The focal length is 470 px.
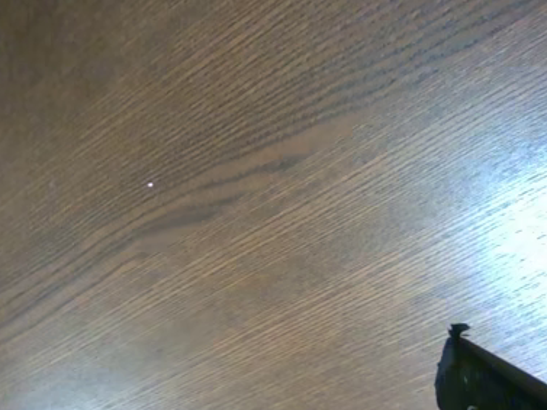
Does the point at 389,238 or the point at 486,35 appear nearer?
the point at 486,35

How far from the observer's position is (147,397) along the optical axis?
290 mm

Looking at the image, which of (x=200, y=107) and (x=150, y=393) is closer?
(x=200, y=107)

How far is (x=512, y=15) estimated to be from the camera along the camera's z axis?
0.724ft

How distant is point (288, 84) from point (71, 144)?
0.116m

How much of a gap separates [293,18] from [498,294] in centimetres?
17.9

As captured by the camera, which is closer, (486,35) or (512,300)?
(486,35)

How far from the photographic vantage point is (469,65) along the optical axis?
0.747 feet

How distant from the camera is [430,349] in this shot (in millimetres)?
278

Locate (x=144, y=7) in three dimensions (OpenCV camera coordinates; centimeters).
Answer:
(-6.2, -9.5, 21.6)

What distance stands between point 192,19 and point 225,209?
9.7cm

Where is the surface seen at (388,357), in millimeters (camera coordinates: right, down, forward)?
(63, 86, 280)

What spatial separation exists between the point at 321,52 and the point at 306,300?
0.433 feet

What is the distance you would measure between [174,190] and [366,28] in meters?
0.123

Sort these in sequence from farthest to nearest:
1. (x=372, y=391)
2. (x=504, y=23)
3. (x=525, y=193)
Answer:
(x=372, y=391) > (x=525, y=193) > (x=504, y=23)

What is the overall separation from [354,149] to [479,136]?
0.058 meters

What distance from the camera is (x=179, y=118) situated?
233mm

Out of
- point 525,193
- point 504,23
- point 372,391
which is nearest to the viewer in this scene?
point 504,23

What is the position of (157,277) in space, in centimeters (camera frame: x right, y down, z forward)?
(-6.6, 4.1, 26.3)

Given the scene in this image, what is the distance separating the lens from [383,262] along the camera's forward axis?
0.854ft

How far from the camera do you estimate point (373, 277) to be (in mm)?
263

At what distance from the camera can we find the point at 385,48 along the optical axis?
0.224 metres

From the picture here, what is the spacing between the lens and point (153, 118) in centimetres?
23.3
